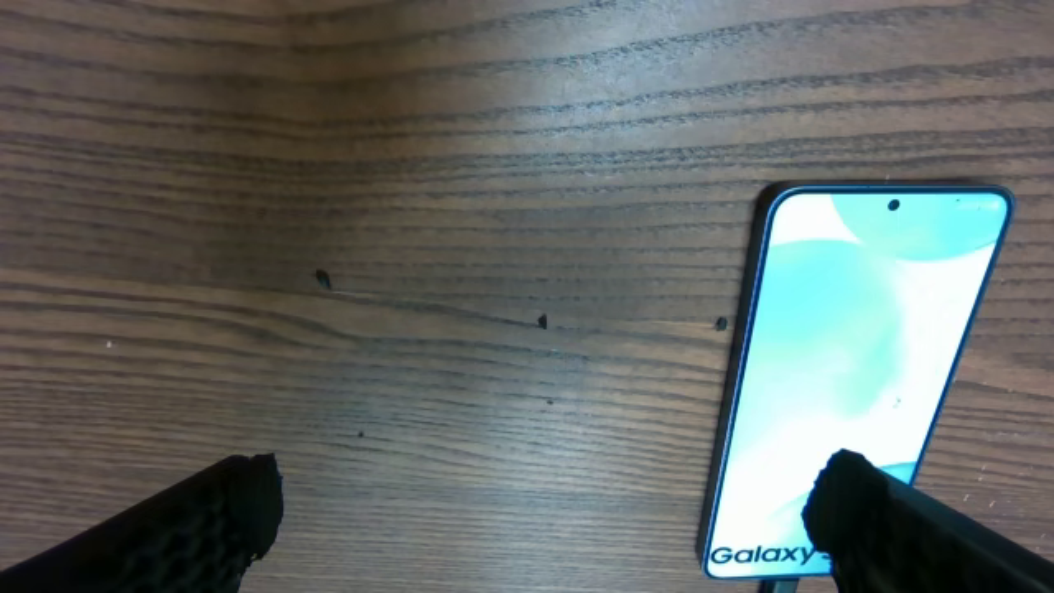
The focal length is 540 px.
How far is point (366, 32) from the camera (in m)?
0.137
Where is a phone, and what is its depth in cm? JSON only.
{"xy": [873, 254], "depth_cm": 16.1}
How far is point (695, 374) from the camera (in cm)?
18.4
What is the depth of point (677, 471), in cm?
20.0
